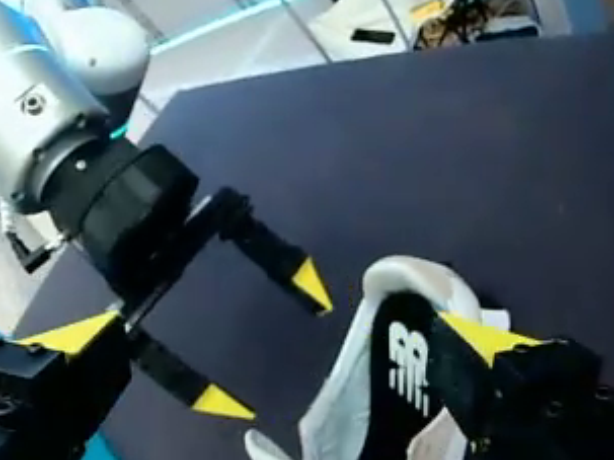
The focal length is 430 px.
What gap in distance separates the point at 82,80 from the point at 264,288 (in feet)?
0.927

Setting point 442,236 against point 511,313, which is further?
point 442,236

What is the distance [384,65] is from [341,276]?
321 millimetres

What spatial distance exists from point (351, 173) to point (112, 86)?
0.912ft

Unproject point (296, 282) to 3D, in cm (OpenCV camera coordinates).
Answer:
(-0.7, 3.6, 29.0)

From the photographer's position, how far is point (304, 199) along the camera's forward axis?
510mm

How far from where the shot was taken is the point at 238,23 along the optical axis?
11.844 ft

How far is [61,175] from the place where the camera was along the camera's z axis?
0.732 ft

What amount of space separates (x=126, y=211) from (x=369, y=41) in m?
1.440

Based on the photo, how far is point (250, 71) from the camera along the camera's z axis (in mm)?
2808

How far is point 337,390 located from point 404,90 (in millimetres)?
389

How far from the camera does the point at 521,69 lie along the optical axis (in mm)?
412

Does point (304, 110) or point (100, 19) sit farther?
point (304, 110)

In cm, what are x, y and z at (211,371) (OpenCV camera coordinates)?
(-9.9, 15.5, 43.8)

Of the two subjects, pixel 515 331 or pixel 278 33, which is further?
pixel 278 33

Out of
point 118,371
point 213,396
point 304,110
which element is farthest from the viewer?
point 304,110

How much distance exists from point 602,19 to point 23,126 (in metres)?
0.846

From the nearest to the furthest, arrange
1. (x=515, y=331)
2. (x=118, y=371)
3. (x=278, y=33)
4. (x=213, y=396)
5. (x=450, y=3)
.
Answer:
1. (x=118, y=371)
2. (x=213, y=396)
3. (x=515, y=331)
4. (x=450, y=3)
5. (x=278, y=33)

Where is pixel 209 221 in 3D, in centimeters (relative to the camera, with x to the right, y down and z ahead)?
(-6.3, -0.4, 27.3)

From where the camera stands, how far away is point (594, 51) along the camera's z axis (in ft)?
1.171

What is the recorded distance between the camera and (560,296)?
0.920ft

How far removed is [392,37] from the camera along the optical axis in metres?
1.385

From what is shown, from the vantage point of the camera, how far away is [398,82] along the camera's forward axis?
529 mm
